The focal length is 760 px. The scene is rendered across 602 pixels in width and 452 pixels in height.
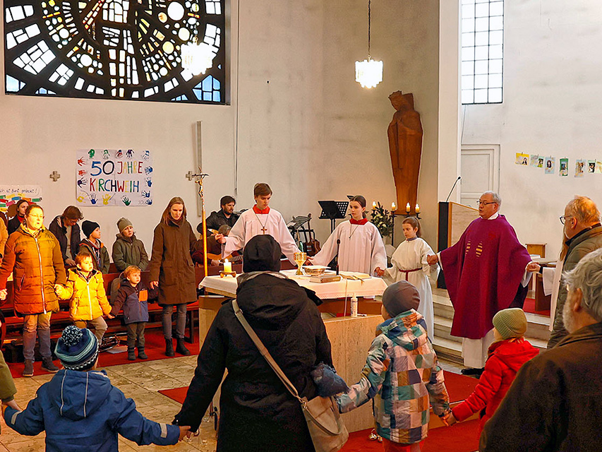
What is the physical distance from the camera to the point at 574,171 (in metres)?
11.2

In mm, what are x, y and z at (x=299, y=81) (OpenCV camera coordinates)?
(-30, -2437, 12916)

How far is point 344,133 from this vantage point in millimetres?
13069

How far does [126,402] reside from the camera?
2.84 meters

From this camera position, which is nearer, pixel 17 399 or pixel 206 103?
pixel 17 399

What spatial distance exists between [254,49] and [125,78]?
219 cm

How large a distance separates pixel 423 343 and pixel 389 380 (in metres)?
0.25

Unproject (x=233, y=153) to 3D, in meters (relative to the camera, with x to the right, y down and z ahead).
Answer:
(-1.11, -1.18, 12.37)

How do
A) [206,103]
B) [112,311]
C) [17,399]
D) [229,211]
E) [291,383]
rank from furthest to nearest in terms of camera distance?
[206,103] → [229,211] → [112,311] → [17,399] → [291,383]

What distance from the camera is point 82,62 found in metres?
11.3

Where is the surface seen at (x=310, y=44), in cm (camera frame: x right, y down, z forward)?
(16, -308, 1296)

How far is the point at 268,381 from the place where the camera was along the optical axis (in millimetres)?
2857

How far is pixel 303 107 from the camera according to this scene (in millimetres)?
12999

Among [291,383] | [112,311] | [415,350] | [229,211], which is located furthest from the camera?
[229,211]

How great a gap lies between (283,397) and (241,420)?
0.60 feet

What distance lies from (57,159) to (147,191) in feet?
4.76

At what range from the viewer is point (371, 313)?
5494mm

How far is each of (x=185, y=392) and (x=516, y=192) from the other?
7.32 meters

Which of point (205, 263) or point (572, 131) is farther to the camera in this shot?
point (572, 131)

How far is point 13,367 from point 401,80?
776 centimetres

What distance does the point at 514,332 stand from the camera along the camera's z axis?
3779 millimetres

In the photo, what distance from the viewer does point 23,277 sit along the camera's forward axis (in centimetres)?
650
